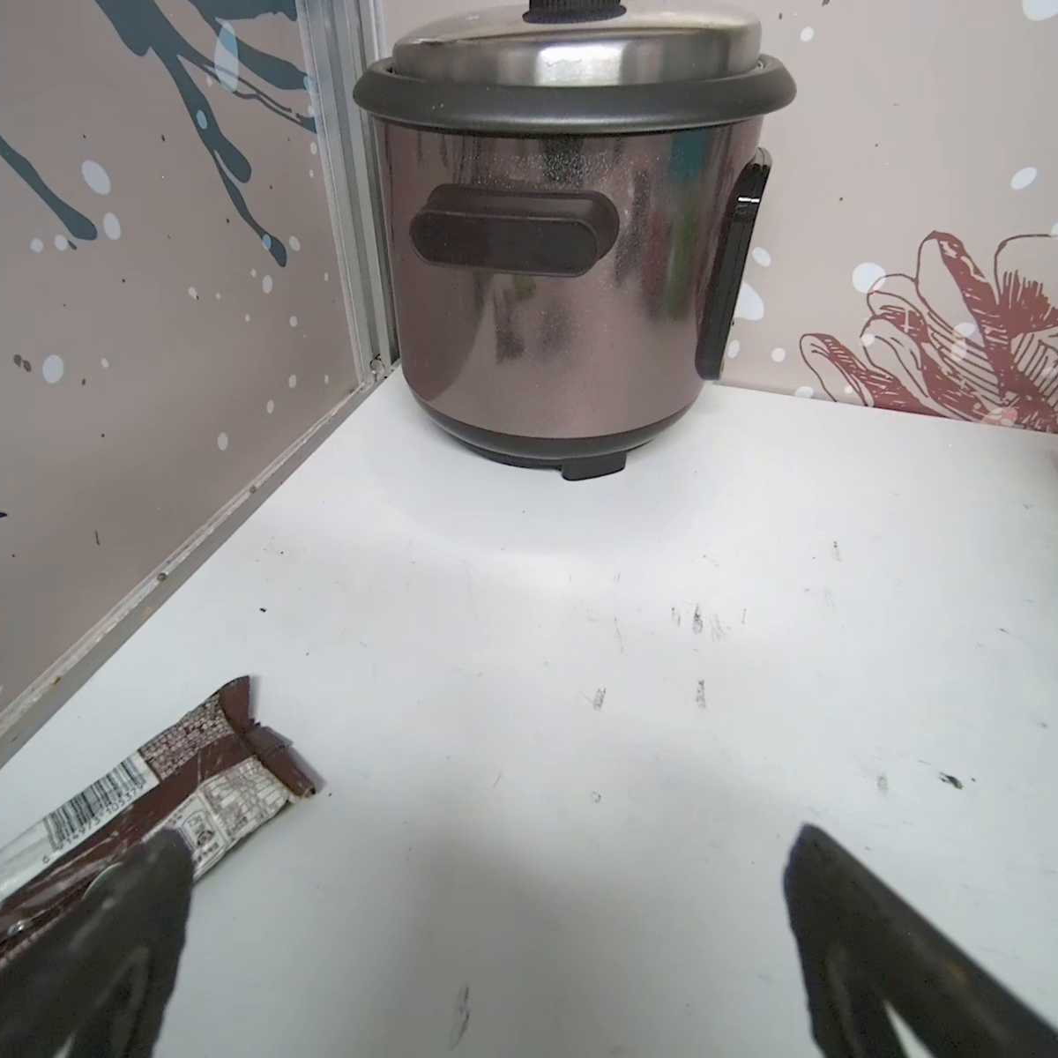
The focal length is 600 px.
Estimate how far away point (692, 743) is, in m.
0.22
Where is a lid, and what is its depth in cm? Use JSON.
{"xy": [554, 41], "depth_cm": 22.0}
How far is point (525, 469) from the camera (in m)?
0.35
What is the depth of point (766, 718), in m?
0.23
